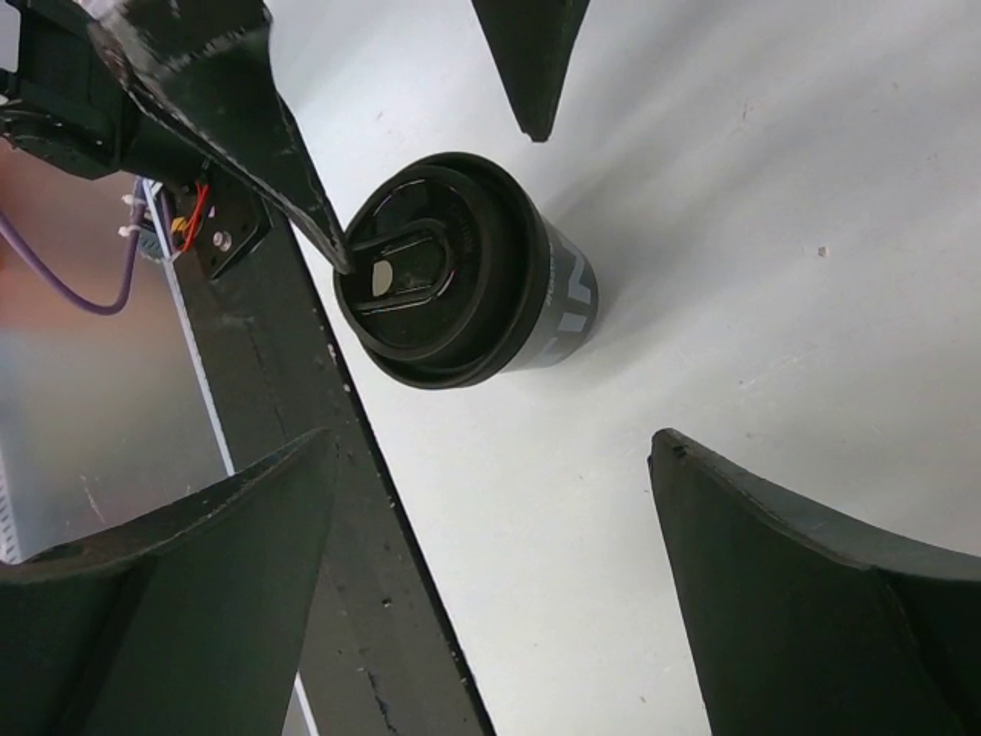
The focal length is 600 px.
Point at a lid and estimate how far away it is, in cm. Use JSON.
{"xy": [423, 298], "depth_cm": 20.9}
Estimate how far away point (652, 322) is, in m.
0.27
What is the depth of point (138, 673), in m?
0.07
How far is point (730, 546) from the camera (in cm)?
9.9
